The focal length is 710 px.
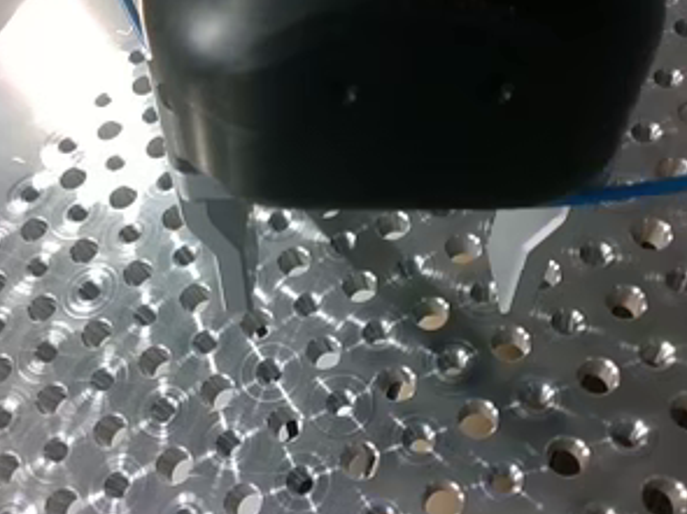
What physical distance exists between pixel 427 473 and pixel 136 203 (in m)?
0.12

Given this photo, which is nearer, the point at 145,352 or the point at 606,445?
the point at 606,445

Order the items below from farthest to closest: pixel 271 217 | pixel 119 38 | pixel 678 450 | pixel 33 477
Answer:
pixel 119 38 > pixel 271 217 > pixel 33 477 > pixel 678 450

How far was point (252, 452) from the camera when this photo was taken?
16.6cm

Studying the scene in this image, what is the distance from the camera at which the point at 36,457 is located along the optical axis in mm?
175

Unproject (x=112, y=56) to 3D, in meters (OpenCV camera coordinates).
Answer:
(-0.079, -0.069, 0.244)

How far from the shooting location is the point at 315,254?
18.9cm

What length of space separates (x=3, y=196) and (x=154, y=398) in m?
0.09

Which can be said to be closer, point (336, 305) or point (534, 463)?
point (534, 463)

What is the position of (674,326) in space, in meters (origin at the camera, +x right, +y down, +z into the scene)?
(0.075, 0.016, 0.164)

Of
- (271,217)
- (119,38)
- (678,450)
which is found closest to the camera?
(678,450)

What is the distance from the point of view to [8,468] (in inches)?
6.87

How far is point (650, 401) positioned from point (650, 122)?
78 mm

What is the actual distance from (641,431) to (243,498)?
0.09 metres

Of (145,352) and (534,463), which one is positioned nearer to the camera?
(534,463)

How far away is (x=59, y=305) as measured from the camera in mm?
196

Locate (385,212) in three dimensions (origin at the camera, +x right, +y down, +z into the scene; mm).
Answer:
(11, -12, 191)

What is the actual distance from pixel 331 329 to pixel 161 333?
4.6cm

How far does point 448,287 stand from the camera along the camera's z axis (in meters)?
0.18

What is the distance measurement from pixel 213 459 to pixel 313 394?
0.093 feet

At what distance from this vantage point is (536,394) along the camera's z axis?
16.1cm

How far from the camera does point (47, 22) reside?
0.853 feet

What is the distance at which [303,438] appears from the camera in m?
0.17
